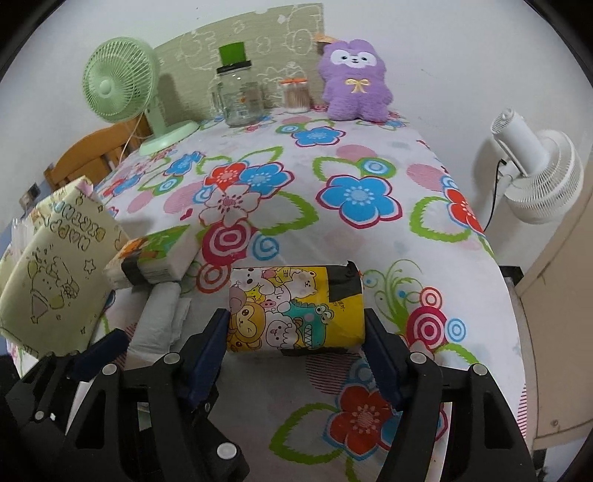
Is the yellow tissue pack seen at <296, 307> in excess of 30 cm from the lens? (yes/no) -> no
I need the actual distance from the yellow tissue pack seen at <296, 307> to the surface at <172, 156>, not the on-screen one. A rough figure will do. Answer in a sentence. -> The Euclidean distance from the yellow tissue pack seen at <296, 307> to the surface at <172, 156> measures 42 cm.
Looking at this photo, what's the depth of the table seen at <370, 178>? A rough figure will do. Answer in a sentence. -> In camera coordinates, the table seen at <370, 178> has a depth of 23 cm.
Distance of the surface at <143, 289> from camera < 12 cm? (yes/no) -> no
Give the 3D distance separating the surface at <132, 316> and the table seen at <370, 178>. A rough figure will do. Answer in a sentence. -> Taking depth into account, the surface at <132, 316> and the table seen at <370, 178> are 27 cm apart.
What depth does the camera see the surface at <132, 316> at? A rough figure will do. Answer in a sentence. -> Measured from the camera, the surface at <132, 316> is 15 cm away.
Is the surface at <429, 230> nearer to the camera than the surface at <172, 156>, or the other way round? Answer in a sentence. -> Of the two, the surface at <172, 156> and the surface at <429, 230>, the one nearest the camera is the surface at <429, 230>.
